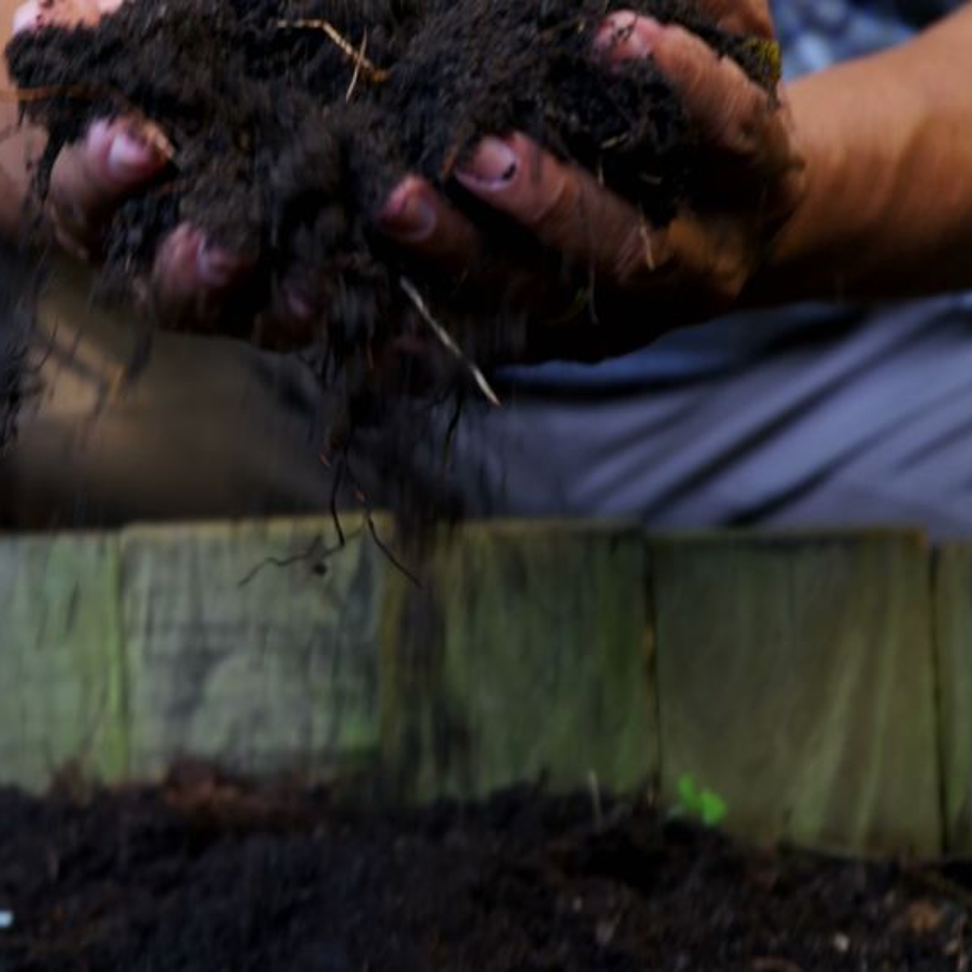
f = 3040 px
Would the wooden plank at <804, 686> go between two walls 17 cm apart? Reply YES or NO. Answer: YES
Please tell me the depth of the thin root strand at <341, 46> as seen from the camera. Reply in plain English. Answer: Seen from the camera, the thin root strand at <341, 46> lies at a depth of 95.4 cm.
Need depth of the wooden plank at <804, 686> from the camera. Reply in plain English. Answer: The range from the camera to the wooden plank at <804, 686> is 119.0 cm.
